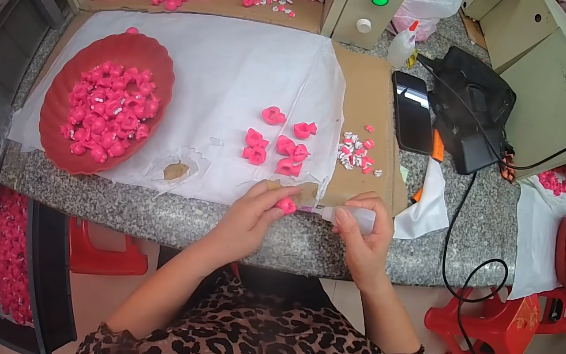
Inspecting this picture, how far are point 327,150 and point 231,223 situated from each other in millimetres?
178

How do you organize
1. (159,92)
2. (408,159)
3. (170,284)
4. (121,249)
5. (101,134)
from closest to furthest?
(170,284) → (101,134) → (159,92) → (408,159) → (121,249)

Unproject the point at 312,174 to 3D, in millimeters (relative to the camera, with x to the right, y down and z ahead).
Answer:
(42, -3, 386)

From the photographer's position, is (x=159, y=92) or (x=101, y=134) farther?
(x=159, y=92)

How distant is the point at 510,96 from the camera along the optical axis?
1.458ft

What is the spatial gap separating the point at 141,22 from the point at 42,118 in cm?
26.6

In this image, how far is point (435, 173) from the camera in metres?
0.421

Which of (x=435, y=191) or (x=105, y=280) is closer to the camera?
(x=435, y=191)

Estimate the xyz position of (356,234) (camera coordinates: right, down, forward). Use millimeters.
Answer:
(81, 62, 287)

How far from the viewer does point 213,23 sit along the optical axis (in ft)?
1.406

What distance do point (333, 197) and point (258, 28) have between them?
0.323 m

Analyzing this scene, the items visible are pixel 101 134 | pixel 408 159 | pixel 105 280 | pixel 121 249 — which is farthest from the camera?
pixel 105 280

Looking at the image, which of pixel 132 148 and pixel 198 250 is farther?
pixel 132 148

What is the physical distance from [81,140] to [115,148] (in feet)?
0.222

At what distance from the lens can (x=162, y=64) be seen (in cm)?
40.2

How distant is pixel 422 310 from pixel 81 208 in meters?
1.439

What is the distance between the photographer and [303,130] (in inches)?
15.19

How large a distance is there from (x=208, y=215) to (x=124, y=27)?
42.3 centimetres

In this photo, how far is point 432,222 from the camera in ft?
1.354

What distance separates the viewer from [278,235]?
376 millimetres

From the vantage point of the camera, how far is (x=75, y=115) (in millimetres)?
326

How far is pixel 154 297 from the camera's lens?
0.940 ft

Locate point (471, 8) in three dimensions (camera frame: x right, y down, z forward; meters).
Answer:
(0.595, -0.531, 0.568)
